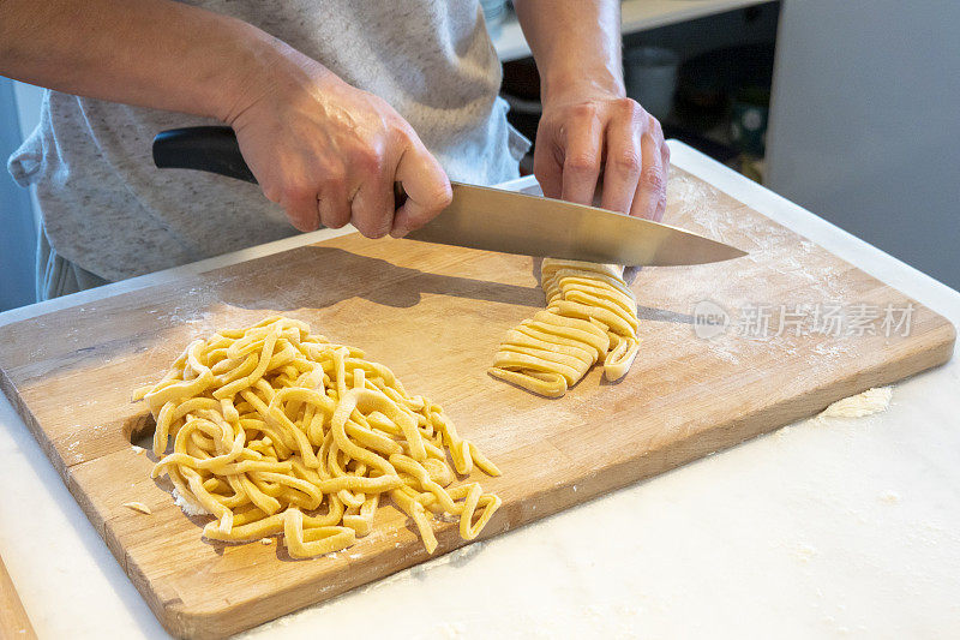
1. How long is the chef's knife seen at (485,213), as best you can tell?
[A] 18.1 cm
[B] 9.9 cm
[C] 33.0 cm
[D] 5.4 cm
C
